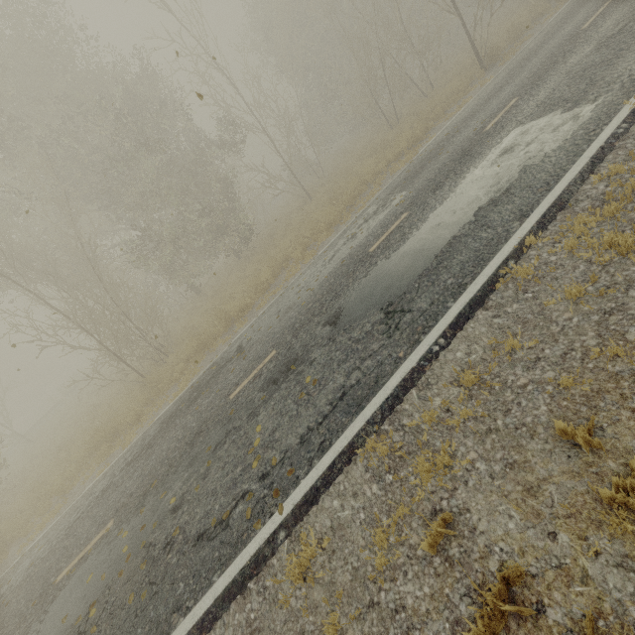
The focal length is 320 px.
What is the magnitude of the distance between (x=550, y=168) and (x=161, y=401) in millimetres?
12630

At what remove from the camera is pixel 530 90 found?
29.1ft

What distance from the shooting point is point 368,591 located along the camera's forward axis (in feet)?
9.91

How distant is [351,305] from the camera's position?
22.2 ft

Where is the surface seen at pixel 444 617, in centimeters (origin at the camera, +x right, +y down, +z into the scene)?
(102, 241, 255)

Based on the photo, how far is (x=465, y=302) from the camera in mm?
4738

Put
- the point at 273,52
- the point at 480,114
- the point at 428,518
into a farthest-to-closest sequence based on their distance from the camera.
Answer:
the point at 273,52 → the point at 480,114 → the point at 428,518

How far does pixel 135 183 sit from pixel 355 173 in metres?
12.1

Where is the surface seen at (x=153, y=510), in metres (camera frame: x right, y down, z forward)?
(-3.15, 3.70, 6.08)

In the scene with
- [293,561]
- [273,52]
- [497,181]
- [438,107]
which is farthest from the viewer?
[273,52]

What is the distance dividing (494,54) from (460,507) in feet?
67.1

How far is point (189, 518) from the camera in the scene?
524 centimetres

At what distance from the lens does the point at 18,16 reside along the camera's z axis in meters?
16.4

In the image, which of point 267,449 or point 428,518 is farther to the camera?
point 267,449

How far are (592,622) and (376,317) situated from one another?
172 inches

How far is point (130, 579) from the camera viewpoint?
509 centimetres

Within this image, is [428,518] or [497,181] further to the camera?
[497,181]

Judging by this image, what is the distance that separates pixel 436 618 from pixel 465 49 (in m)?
32.6

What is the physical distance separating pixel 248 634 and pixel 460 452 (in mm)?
3045

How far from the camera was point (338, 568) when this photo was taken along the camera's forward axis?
3.36 m

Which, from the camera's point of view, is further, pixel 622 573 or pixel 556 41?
pixel 556 41

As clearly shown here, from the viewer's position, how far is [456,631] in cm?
245

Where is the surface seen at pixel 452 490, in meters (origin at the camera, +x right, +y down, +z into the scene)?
(1.35, 1.73, 3.17)
